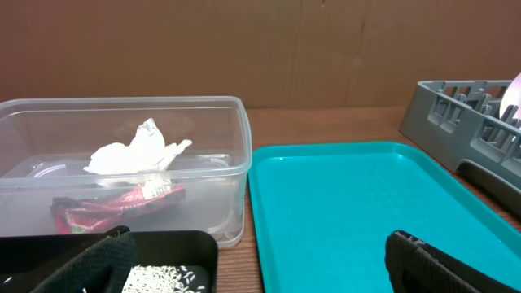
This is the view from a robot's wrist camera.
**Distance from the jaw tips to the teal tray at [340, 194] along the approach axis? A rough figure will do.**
24 cm

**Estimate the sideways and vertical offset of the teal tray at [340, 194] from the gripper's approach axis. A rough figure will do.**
11 cm right; 15 cm down

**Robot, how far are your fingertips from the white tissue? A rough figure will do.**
29 cm

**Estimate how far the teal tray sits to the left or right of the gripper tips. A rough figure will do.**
11 cm right

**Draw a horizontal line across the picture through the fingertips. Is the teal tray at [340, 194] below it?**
no

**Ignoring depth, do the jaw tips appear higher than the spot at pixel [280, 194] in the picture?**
no

